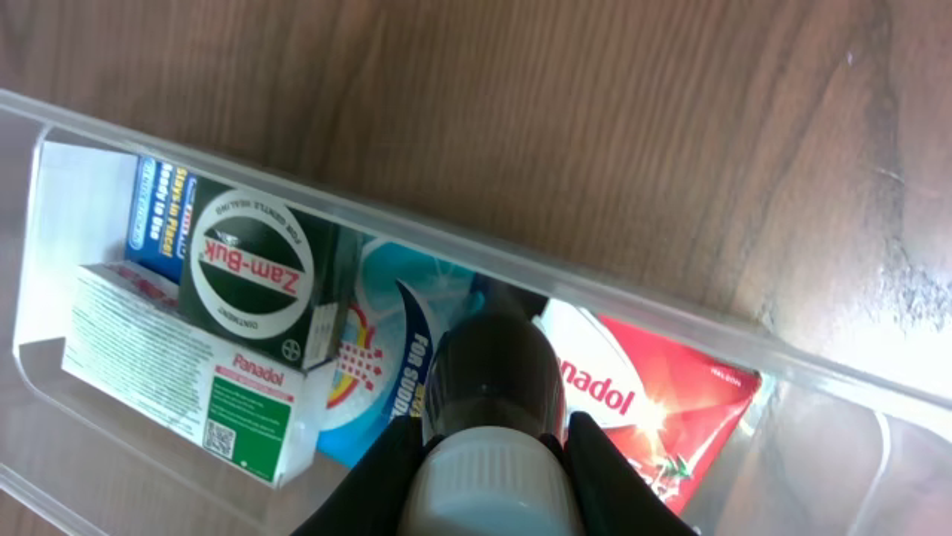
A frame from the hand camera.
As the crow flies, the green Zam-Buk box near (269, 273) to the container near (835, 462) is 21.8 cm.
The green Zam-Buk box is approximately 6.6 cm in width.
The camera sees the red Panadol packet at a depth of 16.0 cm.
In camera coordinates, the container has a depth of 17.4 cm.
